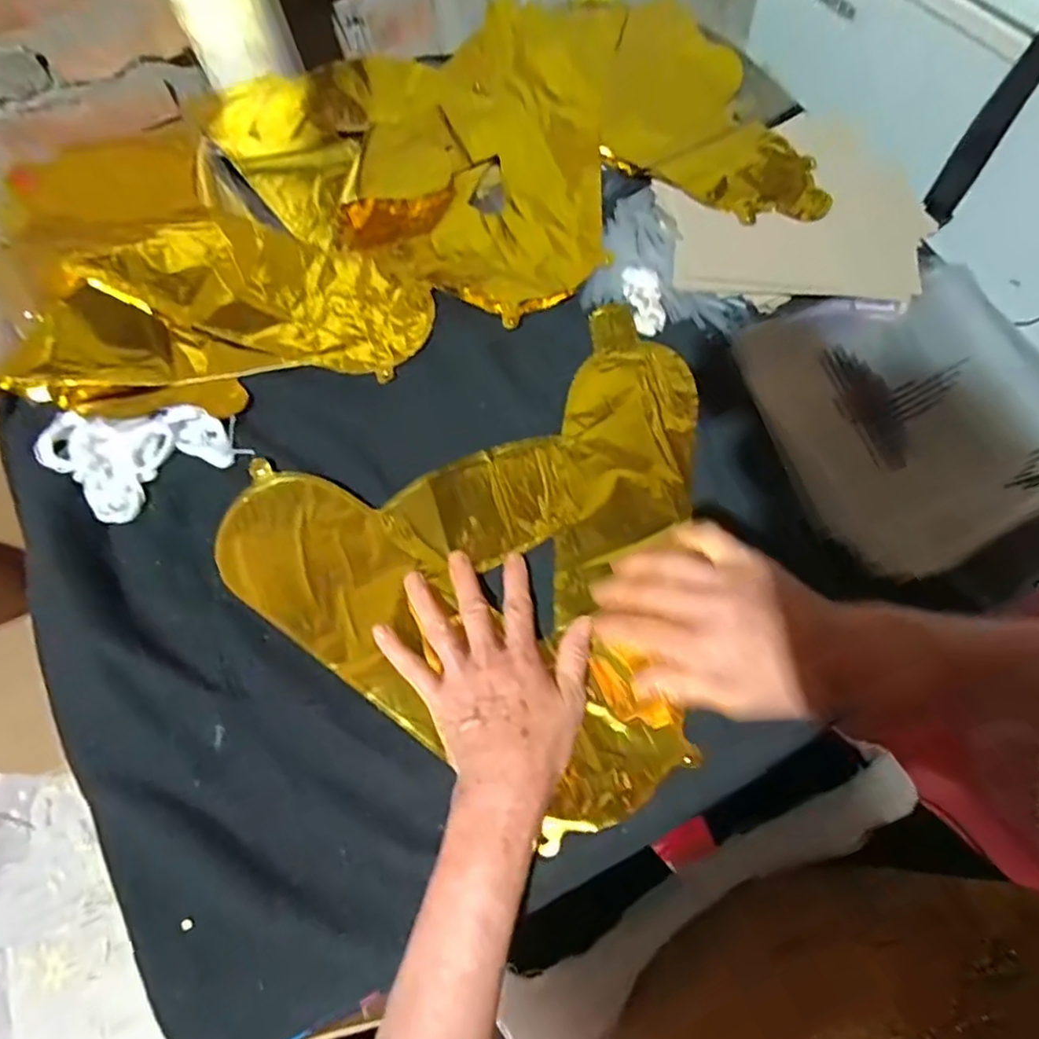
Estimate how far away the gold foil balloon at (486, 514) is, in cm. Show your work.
Edge pixels: (596, 308), (593, 834)
Real size ≈ 39.2 cm
Size in the image = √((596 − 593)² + (834 − 308)²) = 526 px
Focal length ≈ 620 px
Depth = focal length × real size ÷ size in the image = 620 × 39.2 ÷ 526 = 46.2 cm
